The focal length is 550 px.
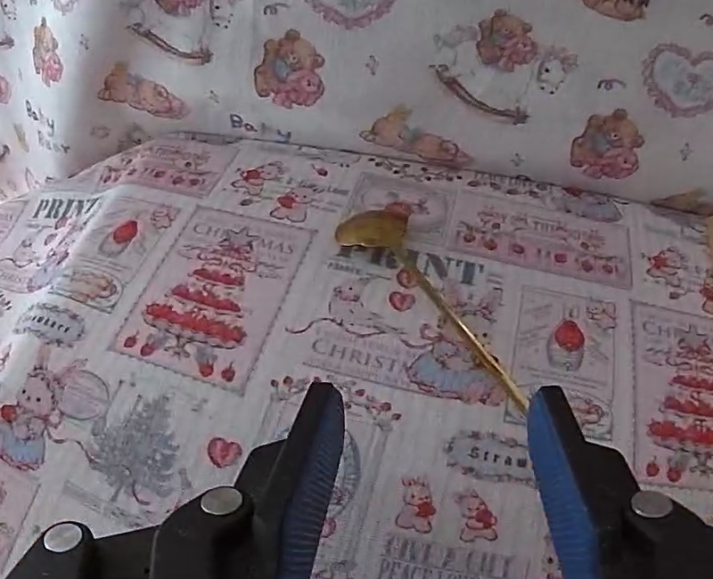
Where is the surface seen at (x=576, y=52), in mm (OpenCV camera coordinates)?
(78, -87, 174)

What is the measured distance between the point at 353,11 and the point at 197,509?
0.572 ft

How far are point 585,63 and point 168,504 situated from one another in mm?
204

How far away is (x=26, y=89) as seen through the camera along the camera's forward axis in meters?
0.244

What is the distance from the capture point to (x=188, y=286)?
0.641 feet

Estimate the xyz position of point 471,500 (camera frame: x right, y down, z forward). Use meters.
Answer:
(0.031, 0.060, 0.145)

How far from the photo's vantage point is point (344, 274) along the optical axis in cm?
19.8

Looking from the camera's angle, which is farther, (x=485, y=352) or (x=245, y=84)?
(x=245, y=84)

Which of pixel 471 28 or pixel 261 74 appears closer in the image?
pixel 471 28

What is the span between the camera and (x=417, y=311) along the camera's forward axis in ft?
0.612

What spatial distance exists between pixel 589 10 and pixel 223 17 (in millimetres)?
141

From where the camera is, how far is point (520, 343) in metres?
0.177

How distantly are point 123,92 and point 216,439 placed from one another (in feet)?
0.559

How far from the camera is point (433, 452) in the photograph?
15.5 cm

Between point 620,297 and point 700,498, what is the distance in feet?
0.269

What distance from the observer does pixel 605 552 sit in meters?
0.067

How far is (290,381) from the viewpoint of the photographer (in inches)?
6.72

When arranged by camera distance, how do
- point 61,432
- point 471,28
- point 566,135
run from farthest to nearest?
1. point 566,135
2. point 471,28
3. point 61,432

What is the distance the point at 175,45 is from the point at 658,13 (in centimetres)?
19.3

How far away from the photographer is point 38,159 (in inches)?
10.91

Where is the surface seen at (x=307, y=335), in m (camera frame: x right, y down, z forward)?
(-0.016, 0.015, 0.181)

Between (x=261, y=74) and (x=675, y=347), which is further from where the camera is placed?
(x=261, y=74)

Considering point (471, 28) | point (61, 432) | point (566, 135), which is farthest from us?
point (566, 135)
